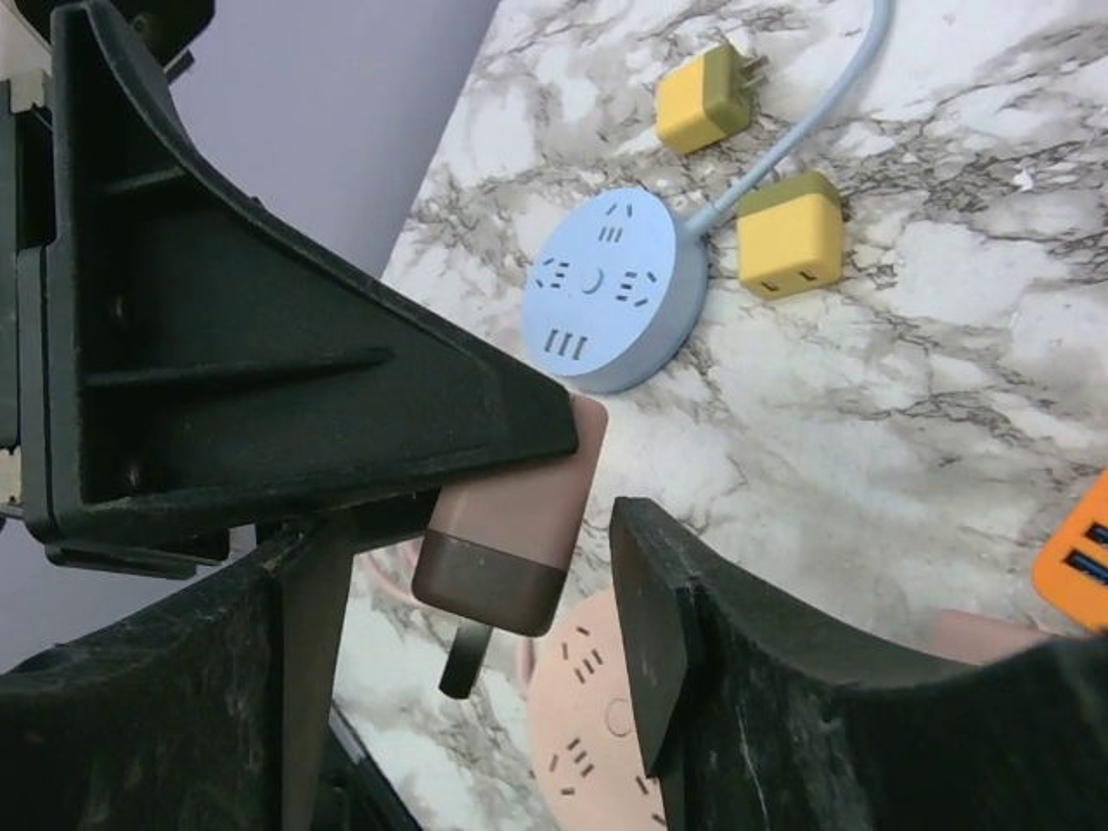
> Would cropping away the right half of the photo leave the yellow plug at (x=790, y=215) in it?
no
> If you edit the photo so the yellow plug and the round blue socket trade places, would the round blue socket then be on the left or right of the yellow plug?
right
